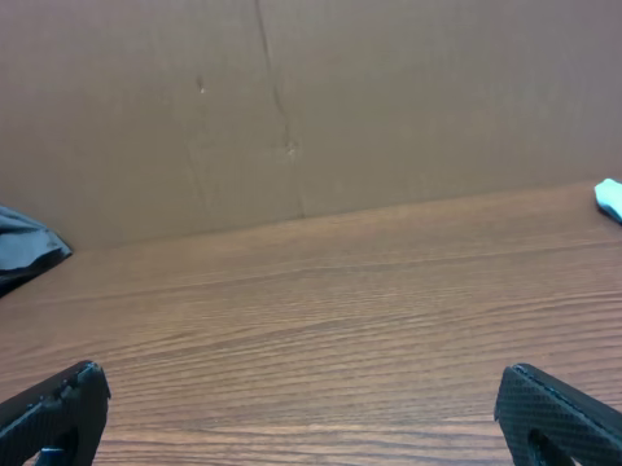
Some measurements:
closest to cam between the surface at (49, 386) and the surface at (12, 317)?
the surface at (49, 386)
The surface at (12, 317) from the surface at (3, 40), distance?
37.8 cm
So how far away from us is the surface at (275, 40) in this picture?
53.8 cm
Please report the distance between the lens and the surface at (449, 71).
53.9 cm
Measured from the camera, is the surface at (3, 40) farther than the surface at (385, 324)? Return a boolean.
true
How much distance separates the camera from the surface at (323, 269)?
50.6 cm
